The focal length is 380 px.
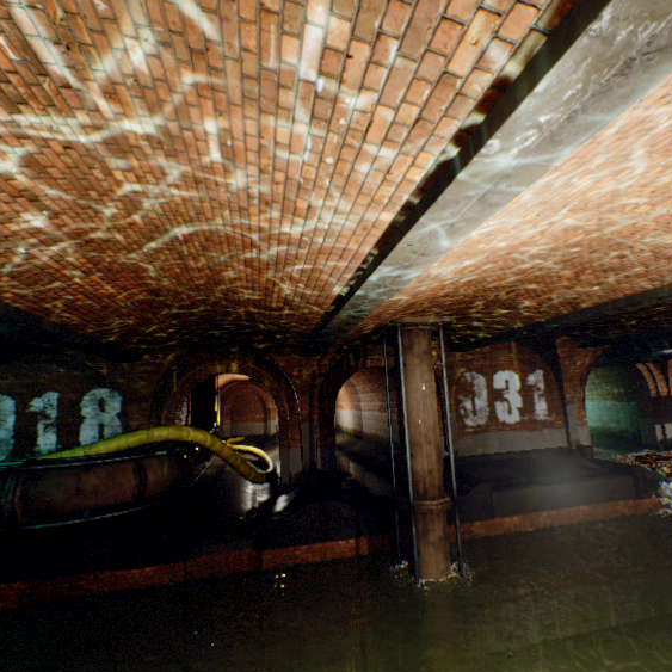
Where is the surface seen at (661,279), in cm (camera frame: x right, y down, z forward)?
(498, -85, 581)

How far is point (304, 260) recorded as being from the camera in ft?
14.9

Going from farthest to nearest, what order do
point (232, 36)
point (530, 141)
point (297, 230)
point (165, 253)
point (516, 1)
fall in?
point (165, 253)
point (297, 230)
point (530, 141)
point (232, 36)
point (516, 1)

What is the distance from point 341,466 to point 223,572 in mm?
8918

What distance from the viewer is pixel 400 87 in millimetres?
2054

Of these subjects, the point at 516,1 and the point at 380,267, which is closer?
the point at 516,1

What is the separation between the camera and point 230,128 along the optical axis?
254 cm

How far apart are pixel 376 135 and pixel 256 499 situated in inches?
488

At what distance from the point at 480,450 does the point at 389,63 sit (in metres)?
13.7

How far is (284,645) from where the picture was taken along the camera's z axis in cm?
920

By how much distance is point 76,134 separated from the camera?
2.60 metres

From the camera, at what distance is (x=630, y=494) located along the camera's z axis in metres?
11.7

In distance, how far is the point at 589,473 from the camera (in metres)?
12.5

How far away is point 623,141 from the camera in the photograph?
2648 millimetres

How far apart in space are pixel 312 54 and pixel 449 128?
85 centimetres

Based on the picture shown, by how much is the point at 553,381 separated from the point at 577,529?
556 cm

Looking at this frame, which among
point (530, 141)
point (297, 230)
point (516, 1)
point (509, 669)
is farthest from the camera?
point (509, 669)

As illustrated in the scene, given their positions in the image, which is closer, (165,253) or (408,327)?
(165,253)

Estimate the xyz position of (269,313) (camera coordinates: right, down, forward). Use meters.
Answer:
(-1.28, -0.42, 7.41)

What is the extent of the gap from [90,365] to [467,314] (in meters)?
10.8

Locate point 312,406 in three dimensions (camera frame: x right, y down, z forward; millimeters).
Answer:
(-767, 2312, 12331)

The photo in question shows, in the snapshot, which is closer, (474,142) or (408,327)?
(474,142)

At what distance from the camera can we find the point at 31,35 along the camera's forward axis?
1932 millimetres
